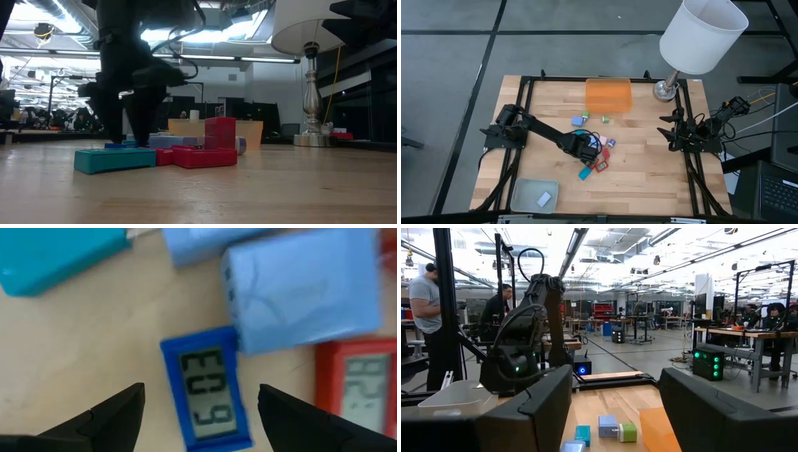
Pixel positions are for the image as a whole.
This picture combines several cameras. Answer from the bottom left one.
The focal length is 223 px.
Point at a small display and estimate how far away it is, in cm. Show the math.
Pixel: (208, 393)
Edge pixels: (174, 400), (238, 386)
Size in the image = √((238 - 174)² + (400 - 386)²) = 66 px
True size ≈ 3.2 cm
Distance = focal length · true size / size in the image = 223 · 3.2 / 66 = 10.8 cm
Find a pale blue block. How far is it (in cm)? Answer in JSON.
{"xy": [301, 297], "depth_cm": 8.9}
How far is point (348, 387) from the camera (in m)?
0.112
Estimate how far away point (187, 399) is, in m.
0.110
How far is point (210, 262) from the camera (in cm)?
11.1
